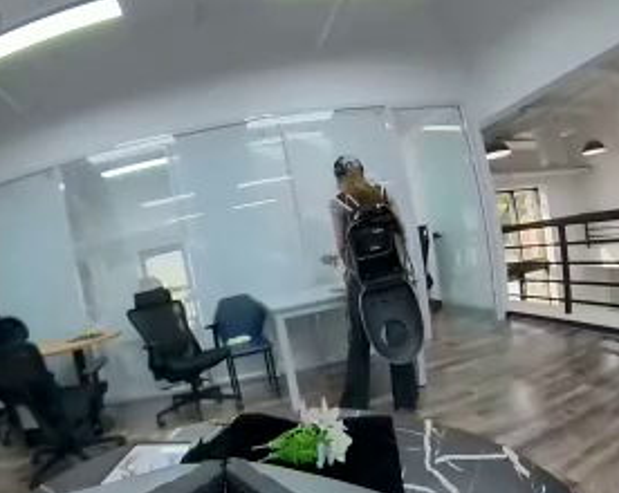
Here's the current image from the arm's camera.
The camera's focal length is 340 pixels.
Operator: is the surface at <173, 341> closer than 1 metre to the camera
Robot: No.
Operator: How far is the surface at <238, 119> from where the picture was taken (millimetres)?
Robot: About 3070 millimetres.
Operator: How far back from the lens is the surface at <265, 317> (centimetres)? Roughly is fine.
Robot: About 286 centimetres.
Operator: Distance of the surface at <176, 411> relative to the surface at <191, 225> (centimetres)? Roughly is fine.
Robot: About 162 centimetres.
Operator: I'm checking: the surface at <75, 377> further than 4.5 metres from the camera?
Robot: No.
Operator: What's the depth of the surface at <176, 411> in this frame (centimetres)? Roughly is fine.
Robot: About 225 centimetres.
